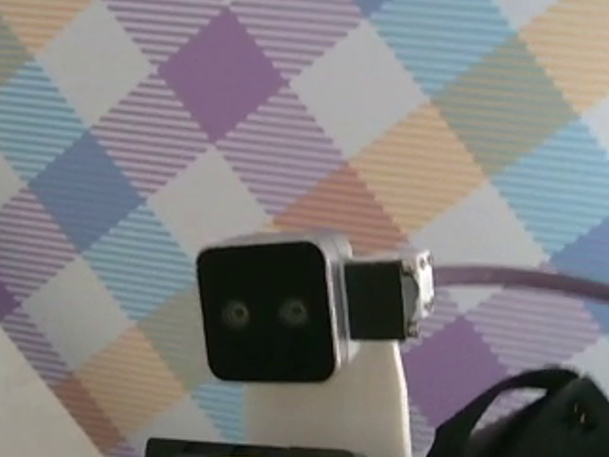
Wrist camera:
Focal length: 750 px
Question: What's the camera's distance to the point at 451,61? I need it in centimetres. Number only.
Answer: 66.3

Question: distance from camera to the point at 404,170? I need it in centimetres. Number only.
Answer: 68.3

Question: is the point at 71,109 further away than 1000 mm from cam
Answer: No.

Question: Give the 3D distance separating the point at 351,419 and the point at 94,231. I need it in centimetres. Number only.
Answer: 56.0

